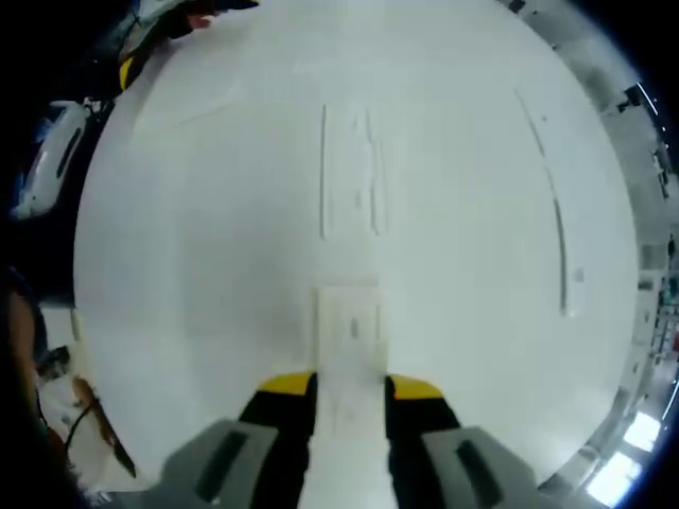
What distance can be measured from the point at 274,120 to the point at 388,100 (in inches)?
3.42

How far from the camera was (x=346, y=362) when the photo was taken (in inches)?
4.58

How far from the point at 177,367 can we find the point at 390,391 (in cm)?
15.0

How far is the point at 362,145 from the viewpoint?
13.0cm

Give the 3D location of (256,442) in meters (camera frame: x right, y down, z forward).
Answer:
(-0.028, 0.054, 0.049)

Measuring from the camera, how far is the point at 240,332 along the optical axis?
0.123 m

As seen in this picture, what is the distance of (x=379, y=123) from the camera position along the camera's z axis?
0.430ft

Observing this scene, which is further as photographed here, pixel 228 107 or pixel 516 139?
pixel 516 139

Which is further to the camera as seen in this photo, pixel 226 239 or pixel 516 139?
pixel 516 139

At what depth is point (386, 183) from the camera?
0.131 metres

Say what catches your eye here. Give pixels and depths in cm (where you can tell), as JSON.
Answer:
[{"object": "long strip", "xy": [571, 255]}, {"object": "flat white socket holder cover", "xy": [349, 317], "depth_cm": 11.9}, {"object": "long white socket holder", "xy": [347, 187], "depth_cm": 12.9}]

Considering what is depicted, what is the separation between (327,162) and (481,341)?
0.536 ft

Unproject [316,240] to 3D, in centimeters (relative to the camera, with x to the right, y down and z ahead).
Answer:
(-1.8, -1.7, 12.8)

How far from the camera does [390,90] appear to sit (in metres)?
0.133

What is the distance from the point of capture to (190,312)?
12.0cm

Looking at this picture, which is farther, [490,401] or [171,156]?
[490,401]

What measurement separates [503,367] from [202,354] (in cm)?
23.1

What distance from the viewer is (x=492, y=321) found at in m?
0.138
